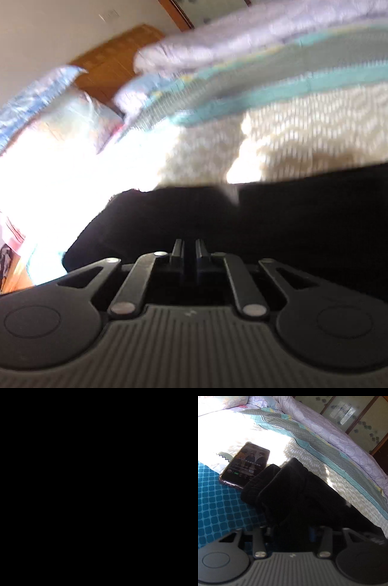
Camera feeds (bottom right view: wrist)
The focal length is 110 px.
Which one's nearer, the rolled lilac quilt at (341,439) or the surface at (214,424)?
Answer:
the surface at (214,424)
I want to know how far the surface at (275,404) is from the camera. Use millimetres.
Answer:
745 millimetres
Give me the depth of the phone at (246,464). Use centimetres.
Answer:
20.3 centimetres
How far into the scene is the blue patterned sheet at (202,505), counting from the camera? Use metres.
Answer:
0.116 metres
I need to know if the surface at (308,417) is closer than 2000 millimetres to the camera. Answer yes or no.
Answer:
yes
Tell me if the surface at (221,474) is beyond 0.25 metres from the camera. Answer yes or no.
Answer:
no
